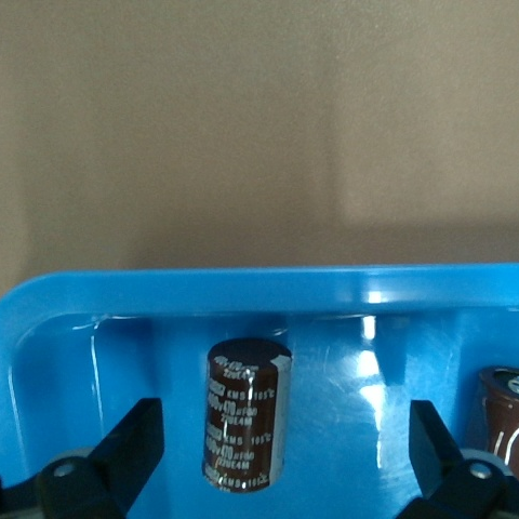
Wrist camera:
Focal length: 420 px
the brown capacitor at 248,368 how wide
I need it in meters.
0.027 meters
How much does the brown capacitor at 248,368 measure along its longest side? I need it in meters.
0.052 meters
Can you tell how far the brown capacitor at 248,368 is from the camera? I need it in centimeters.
13.4 centimeters
